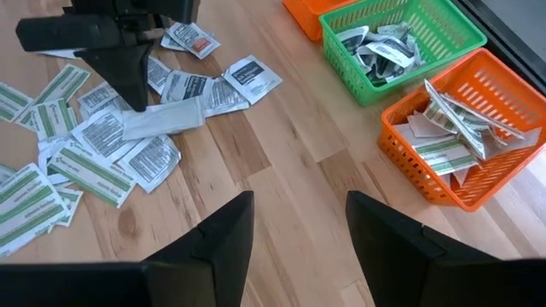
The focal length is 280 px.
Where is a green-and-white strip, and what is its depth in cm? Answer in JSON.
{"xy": [80, 165], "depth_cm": 28.4}
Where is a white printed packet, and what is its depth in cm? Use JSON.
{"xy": [251, 77], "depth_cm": 33.1}
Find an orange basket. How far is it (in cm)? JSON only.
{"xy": [482, 83], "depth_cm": 30.1}
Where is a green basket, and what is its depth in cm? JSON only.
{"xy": [448, 35], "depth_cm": 32.4}
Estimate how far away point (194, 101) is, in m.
0.318
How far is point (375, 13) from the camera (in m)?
0.336
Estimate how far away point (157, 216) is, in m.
0.272
